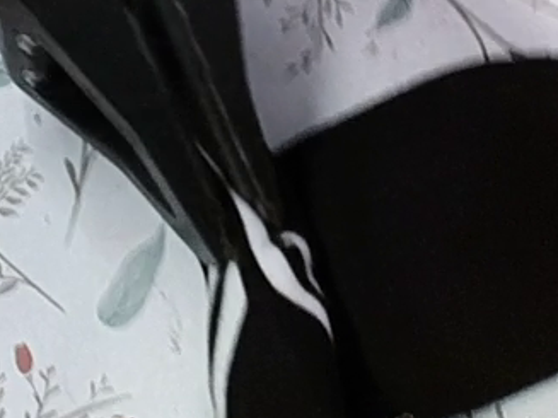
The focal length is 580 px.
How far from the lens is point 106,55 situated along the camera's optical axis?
100 millimetres

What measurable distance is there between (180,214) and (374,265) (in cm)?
4.5

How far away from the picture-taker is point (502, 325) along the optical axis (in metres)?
0.121

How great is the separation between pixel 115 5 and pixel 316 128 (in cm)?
6.5

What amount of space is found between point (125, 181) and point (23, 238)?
35mm

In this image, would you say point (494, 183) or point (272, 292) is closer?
point (272, 292)

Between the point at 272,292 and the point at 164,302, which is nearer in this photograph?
the point at 272,292

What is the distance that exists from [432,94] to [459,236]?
38 mm

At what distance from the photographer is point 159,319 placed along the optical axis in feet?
0.457

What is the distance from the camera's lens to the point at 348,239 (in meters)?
0.134

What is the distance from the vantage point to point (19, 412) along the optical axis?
0.135 metres

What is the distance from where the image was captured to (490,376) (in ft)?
0.387

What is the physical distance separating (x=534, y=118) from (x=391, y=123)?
0.120 ft

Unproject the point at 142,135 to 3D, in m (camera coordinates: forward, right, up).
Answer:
(0.107, -0.026, 0.014)

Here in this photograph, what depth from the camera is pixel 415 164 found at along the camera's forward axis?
0.137 meters

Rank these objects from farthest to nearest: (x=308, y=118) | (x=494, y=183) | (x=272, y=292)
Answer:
1. (x=308, y=118)
2. (x=494, y=183)
3. (x=272, y=292)

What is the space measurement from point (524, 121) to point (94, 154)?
0.117 m

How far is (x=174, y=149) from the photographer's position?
0.364 feet

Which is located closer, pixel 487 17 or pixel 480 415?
pixel 480 415

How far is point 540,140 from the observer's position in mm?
132

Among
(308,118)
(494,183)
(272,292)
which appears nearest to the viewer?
(272,292)

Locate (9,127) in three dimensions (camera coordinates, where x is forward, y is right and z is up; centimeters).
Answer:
(17.1, -8.6, 2.5)

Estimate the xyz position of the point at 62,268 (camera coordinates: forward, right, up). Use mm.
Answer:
(149, -58, -17)
